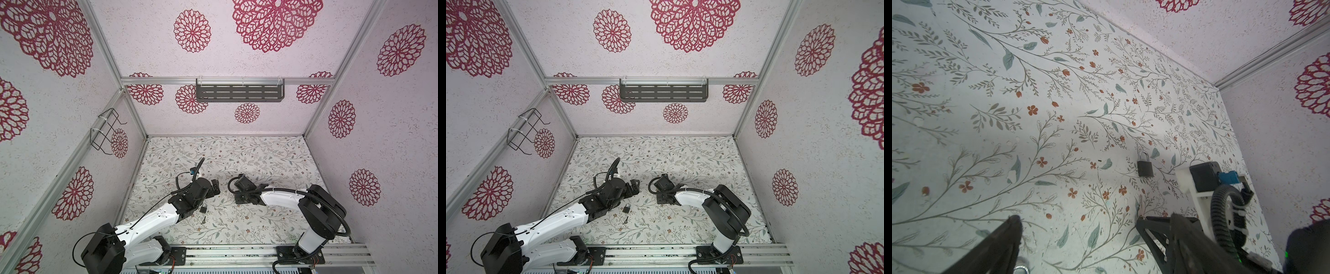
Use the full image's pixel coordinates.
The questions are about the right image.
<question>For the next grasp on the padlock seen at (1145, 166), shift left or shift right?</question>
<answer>Right</answer>
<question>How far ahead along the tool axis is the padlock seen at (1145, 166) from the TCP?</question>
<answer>~183 mm</answer>
